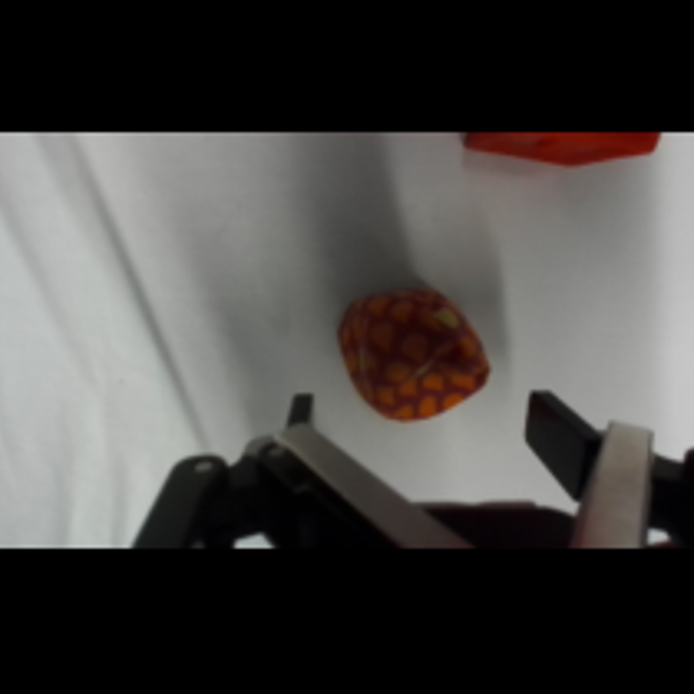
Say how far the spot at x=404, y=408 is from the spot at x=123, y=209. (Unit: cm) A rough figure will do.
Roughly 17 cm.
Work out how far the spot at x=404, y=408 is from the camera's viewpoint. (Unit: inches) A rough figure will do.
Roughly 8 in.
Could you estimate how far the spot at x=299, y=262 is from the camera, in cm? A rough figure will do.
Roughly 20 cm.
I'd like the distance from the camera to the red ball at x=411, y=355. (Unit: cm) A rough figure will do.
Roughly 18 cm.
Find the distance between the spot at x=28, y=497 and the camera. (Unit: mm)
Roughly 240 mm.
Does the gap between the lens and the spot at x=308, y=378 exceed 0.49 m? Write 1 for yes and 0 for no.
0
